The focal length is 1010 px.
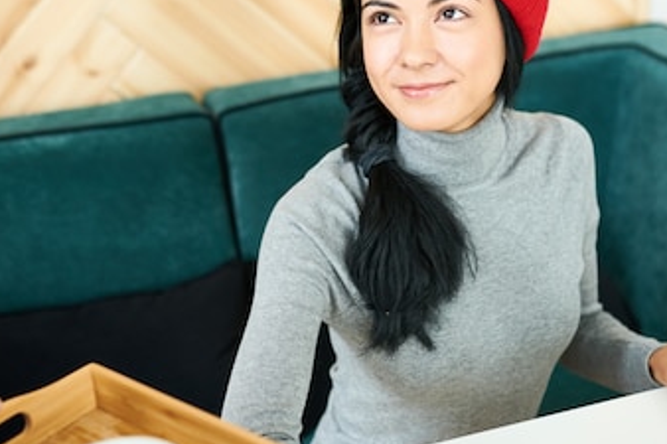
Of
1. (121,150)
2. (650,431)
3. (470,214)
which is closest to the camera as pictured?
(650,431)

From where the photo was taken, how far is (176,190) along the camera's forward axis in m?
1.88

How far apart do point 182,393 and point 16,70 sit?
69cm

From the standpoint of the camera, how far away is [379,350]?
1301 millimetres

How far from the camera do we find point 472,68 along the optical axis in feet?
4.11

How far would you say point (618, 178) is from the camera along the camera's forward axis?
2164 millimetres

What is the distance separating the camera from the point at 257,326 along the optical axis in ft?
3.76

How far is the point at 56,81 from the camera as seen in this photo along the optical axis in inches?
78.0

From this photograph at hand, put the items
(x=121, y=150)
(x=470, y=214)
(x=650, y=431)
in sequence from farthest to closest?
(x=121, y=150) > (x=470, y=214) > (x=650, y=431)

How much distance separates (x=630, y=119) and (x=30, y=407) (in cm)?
160

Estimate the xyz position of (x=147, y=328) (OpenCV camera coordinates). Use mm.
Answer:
(-330, 189, 1805)

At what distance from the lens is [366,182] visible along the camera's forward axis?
1.30m

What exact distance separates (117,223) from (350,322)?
2.37ft

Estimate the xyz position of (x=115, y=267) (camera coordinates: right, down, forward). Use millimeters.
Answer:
(-400, 84, 1875)

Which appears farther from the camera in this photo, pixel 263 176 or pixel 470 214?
pixel 263 176

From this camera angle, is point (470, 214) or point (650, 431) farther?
point (470, 214)

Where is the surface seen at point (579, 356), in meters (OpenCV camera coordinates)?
(0.36, 0.20, 1.47)

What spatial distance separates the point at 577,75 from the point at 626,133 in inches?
6.5

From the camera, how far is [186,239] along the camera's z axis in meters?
1.90

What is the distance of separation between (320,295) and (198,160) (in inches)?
29.1

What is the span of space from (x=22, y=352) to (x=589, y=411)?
3.32ft

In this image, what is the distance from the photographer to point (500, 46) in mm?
1285

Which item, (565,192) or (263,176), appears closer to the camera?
(565,192)
